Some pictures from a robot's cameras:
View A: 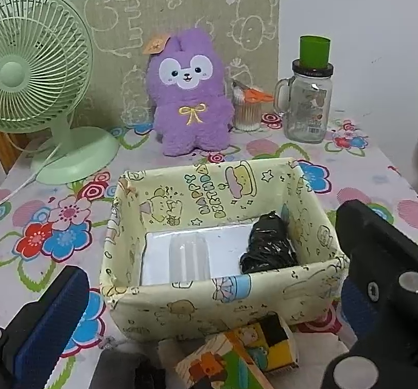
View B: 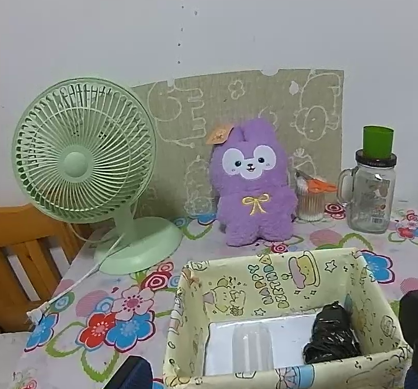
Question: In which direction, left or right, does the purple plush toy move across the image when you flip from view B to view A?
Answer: left

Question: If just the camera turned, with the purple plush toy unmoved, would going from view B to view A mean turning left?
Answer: no

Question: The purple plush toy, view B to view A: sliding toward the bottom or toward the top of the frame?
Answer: toward the top

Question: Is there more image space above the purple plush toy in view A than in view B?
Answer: no

